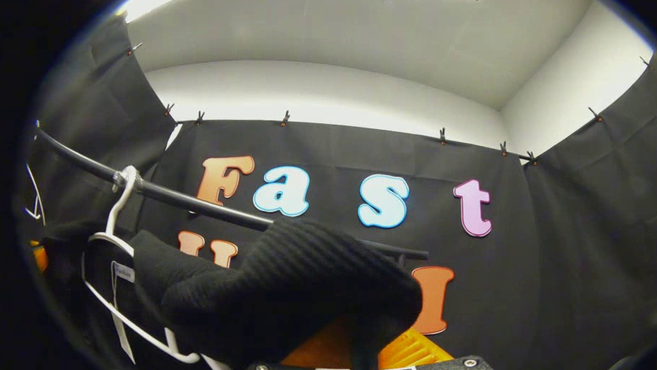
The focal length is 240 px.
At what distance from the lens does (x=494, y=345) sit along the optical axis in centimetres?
51.5

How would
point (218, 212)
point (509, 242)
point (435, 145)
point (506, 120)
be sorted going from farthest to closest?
point (506, 120) > point (435, 145) > point (509, 242) > point (218, 212)

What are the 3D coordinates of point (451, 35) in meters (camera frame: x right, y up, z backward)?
(1.032, 1.579, -1.439)

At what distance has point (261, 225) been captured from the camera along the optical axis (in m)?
0.28

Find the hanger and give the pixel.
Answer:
(114, 212)

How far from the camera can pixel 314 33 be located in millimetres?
1729

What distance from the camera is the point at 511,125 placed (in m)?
1.83

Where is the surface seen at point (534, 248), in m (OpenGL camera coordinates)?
(0.910, -0.312, -0.683)

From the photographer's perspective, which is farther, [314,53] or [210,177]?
[314,53]

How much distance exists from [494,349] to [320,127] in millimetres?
1388

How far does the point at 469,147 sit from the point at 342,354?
3.803 feet

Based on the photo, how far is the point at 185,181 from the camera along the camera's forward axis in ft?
3.29

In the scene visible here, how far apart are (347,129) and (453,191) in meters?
0.58

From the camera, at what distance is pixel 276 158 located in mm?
1002

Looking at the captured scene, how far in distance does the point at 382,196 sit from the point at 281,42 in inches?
81.65

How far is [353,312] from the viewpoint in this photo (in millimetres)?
94

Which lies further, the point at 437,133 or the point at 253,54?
the point at 253,54

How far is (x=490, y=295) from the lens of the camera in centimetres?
62.6
